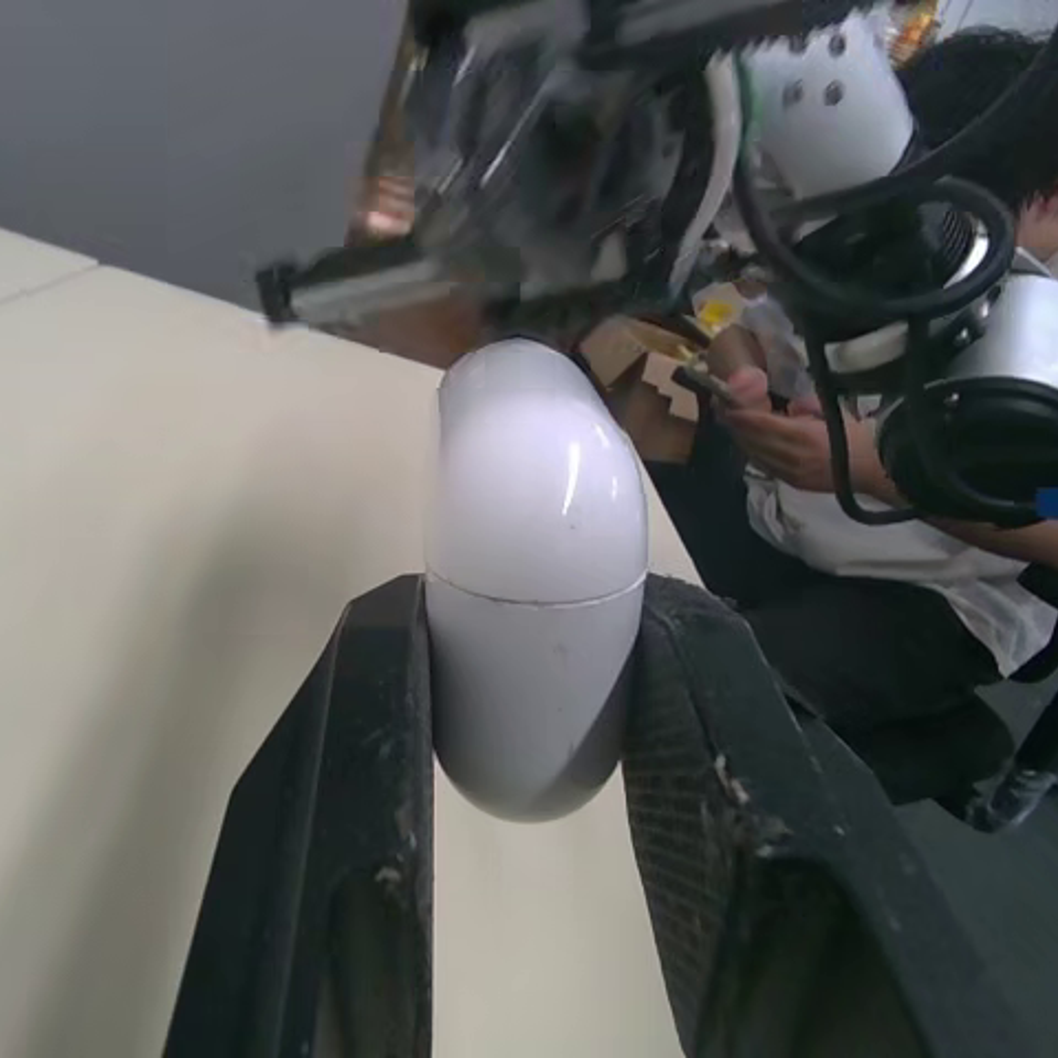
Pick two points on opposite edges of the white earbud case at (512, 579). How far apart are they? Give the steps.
True size ≈ 2.0 cm
Endpoints: (424, 572), (641, 590)
Size in the image = √((641 - 424)² + (590 - 572)²) = 218 px
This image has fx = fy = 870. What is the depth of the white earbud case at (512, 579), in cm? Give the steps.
Depth = focal length · true size / size in the image = 870 · 2.0 / 218 = 8.0 cm
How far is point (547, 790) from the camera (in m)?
0.08
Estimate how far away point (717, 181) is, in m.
0.16
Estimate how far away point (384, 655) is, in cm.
7.4
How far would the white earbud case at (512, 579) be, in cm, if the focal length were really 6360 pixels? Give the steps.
Depth = focal length · true size / size in the image = 6360 · 2.0 / 218 = 58.3 cm
